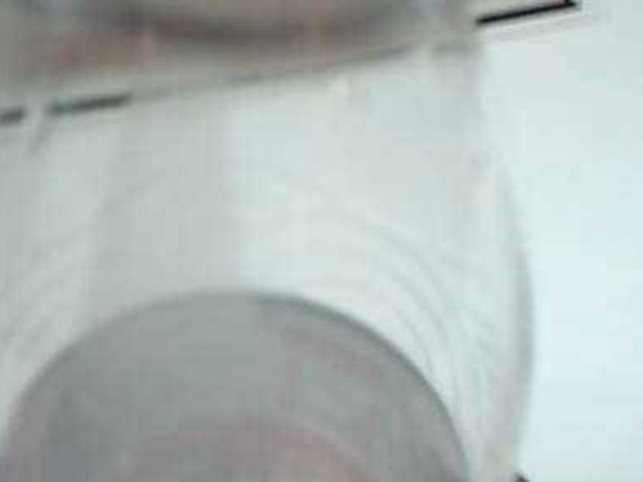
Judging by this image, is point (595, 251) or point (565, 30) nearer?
point (595, 251)

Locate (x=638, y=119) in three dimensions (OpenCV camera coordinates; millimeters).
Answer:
(167, -65, 404)

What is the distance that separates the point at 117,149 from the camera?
1.144 feet

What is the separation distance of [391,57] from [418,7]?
0.064 meters

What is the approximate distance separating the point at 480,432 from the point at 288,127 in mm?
181

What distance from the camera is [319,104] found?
0.392 m

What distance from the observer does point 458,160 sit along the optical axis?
14.37 inches

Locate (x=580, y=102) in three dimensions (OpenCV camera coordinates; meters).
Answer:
(0.139, -0.075, 0.411)

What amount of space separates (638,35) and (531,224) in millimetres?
207

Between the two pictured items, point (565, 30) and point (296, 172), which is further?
point (565, 30)

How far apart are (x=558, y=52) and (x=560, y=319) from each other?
0.701ft

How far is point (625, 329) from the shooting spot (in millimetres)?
296

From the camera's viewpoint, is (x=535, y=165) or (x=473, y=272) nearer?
(x=473, y=272)

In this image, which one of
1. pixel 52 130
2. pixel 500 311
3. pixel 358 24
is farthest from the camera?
pixel 358 24

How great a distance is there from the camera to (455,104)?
399 millimetres

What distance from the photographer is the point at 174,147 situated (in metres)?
0.355

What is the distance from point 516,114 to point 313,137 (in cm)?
11.0

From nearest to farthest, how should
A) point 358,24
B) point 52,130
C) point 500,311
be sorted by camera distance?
point 500,311 → point 52,130 → point 358,24

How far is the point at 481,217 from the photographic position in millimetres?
337

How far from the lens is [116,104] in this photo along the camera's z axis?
0.375 m

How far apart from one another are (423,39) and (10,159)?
0.789ft

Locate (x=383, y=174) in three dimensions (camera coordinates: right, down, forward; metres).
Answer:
(0.029, -0.032, 0.358)

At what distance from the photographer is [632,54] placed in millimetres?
454
